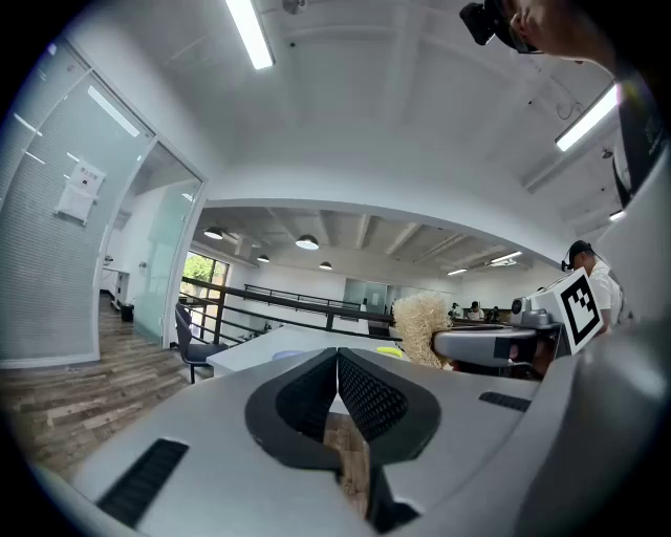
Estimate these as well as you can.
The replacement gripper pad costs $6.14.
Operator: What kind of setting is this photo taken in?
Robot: It is an indoor office or workshop space with white walls, glass partitions and a wood-look floor.
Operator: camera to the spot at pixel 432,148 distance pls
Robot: Around 186 centimetres.
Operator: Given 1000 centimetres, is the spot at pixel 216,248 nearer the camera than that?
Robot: Yes.
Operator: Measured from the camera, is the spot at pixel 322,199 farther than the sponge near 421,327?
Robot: Yes.
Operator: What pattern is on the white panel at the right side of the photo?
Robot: It has a black square marker with a blocky white pattern inside it.
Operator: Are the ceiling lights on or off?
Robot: They are on.
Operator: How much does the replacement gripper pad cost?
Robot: $6.14
